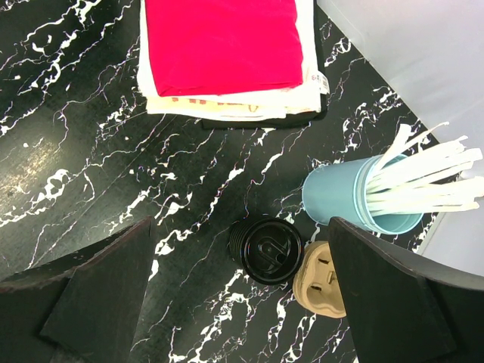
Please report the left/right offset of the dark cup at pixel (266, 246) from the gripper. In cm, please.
Something like 3.2cm right.
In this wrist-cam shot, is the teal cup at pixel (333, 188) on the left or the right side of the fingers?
Should be right.
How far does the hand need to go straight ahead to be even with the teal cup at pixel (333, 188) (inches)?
About 7.5in, forward only.
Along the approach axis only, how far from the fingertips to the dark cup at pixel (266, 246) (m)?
0.118m.
